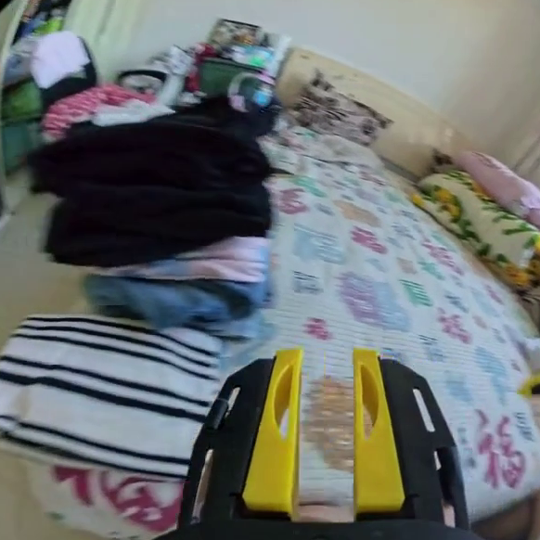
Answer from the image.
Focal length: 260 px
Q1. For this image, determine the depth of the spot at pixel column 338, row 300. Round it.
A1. about 41 cm

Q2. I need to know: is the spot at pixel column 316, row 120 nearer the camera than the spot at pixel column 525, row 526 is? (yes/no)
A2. no

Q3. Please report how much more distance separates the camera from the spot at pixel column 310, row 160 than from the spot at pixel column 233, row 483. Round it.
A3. about 96 cm

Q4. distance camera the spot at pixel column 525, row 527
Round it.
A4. about 15 cm

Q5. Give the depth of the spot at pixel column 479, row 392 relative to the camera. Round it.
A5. about 32 cm

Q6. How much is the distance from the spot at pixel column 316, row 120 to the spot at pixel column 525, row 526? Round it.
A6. about 172 cm

